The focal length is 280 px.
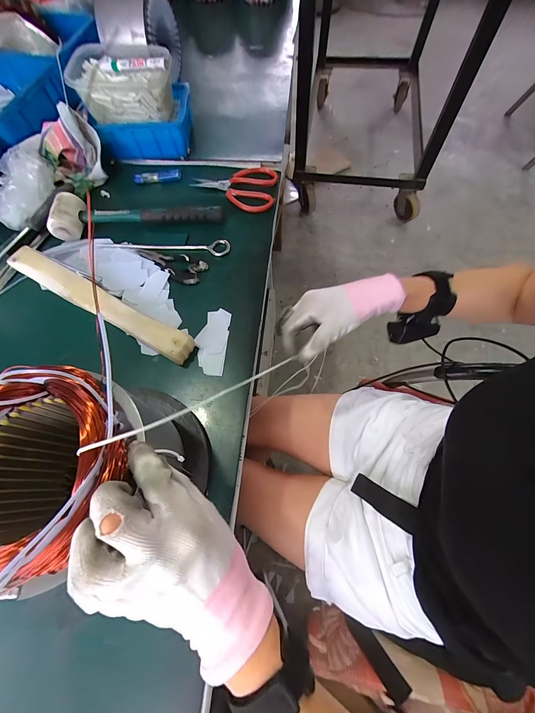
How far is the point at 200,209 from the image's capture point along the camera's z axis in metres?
0.48

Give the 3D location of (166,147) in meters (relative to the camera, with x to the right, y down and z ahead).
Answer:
(-0.187, -0.390, 0.527)

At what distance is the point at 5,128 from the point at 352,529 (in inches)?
34.81

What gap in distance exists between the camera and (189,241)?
0.48 meters

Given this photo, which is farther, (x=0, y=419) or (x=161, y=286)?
(x=161, y=286)

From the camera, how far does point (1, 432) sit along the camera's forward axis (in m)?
0.23

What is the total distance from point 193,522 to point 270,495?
372 millimetres

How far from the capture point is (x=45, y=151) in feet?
1.62

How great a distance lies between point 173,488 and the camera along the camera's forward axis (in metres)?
0.18

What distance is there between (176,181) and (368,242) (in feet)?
4.49

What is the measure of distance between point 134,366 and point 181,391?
8.0 cm

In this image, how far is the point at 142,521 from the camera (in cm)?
15.7

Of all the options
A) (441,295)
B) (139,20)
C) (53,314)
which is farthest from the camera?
(139,20)

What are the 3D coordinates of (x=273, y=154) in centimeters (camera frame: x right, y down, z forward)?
(1.2, -40.1, 55.9)

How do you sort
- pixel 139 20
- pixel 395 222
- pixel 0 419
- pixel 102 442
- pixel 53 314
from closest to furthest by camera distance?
pixel 102 442, pixel 0 419, pixel 53 314, pixel 139 20, pixel 395 222

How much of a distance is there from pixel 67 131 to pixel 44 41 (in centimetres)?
27.4

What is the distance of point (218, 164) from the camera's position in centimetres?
54.3

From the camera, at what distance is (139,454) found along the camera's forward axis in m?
0.20

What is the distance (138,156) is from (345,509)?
0.73 metres

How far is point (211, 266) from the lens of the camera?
456 millimetres

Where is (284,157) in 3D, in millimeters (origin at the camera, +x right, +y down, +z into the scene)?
(61, -683, 970)

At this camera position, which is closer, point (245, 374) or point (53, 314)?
point (245, 374)
